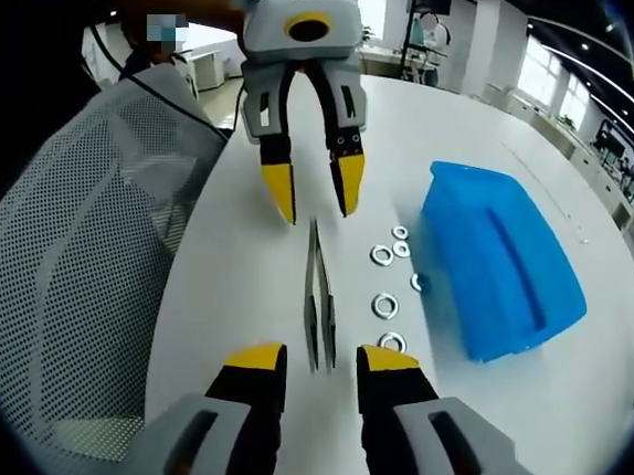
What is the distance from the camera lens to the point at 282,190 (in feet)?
0.537

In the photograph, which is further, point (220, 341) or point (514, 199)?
point (514, 199)

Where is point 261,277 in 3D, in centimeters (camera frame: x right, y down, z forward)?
(-4.1, 2.9, 16.5)

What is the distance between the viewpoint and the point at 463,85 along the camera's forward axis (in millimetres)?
2809

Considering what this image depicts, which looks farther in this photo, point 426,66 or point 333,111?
point 426,66

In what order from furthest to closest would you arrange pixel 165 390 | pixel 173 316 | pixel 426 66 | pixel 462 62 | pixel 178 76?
1. pixel 462 62
2. pixel 426 66
3. pixel 178 76
4. pixel 173 316
5. pixel 165 390

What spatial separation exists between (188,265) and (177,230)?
0.071 m

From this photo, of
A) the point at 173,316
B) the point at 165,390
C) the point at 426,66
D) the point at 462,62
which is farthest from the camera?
the point at 462,62

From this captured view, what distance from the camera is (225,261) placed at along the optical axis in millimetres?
173

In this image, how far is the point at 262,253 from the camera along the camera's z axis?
0.179m

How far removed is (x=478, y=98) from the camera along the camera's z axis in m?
1.692

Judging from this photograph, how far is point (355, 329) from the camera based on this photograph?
142 mm

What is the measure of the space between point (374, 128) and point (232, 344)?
1.149 ft

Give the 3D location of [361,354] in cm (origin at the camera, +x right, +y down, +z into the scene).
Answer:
(2.0, 5.3, 9.6)

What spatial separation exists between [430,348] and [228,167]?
27.2 cm

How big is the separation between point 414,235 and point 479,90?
4064 millimetres

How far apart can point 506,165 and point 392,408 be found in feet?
1.509

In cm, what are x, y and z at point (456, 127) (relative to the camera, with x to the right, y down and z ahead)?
(29.6, -23.7, 39.5)

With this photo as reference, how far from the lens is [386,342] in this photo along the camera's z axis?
0.135 meters

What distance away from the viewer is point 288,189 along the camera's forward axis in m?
0.164

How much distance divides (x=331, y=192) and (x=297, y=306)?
4.76 inches

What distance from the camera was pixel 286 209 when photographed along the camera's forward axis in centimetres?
17.0

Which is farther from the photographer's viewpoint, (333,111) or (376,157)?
(376,157)
